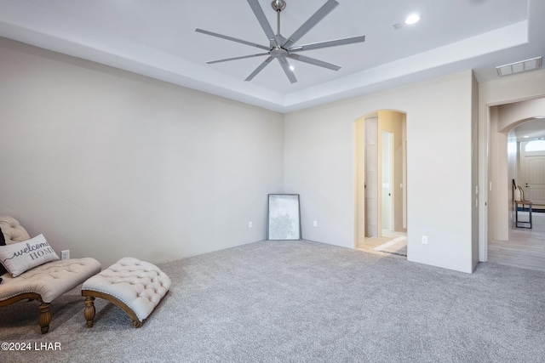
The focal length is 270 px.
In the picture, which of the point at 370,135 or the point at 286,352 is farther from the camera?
the point at 370,135

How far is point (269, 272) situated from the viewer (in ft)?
12.4

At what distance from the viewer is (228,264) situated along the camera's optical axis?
412 centimetres

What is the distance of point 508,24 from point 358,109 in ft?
7.30

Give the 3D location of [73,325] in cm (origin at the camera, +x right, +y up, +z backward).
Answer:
(-177, -128, -242)

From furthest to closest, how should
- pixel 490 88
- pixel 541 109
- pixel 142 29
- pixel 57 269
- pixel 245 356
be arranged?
pixel 541 109 → pixel 490 88 → pixel 142 29 → pixel 57 269 → pixel 245 356

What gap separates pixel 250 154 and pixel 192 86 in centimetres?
172

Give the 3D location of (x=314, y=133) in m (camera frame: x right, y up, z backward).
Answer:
(0.88, 0.99, -5.64)

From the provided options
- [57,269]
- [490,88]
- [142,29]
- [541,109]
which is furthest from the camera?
[541,109]

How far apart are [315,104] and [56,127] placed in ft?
13.7

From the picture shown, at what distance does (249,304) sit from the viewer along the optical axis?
2.83 meters

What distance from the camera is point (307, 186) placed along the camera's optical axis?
5.79 metres

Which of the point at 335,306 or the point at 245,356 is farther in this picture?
the point at 335,306

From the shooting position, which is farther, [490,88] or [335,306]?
[490,88]

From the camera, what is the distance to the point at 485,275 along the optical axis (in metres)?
3.62

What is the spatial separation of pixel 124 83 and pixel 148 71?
0.37 m

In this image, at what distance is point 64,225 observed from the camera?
3342 millimetres

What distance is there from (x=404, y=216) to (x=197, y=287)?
5826 millimetres

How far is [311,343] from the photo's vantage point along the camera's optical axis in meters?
2.17

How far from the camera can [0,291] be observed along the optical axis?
2164 mm

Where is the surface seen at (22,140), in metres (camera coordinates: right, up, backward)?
(-2.82, 0.46, -3.07)

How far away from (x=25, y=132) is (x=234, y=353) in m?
3.30

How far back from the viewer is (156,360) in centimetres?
198
